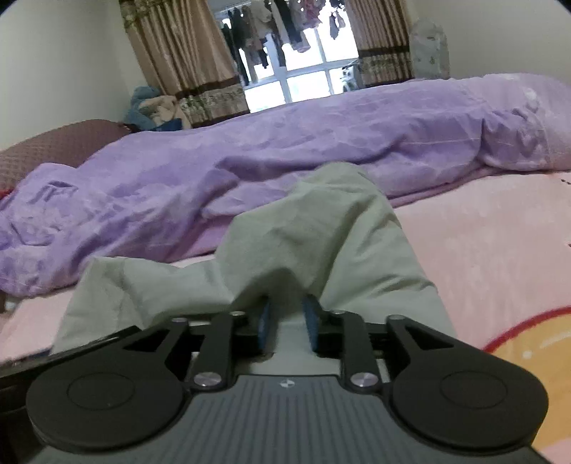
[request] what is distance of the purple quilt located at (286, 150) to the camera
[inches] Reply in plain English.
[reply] The depth is 13.3 inches.
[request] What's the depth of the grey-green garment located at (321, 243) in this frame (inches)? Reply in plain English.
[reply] 5.5 inches.
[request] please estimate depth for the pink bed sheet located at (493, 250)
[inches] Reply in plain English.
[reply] About 6.7 inches from the camera.
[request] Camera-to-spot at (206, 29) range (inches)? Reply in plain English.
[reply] It's 64.3 inches away.
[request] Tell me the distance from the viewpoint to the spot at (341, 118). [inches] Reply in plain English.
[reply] Depth: 16.8 inches.
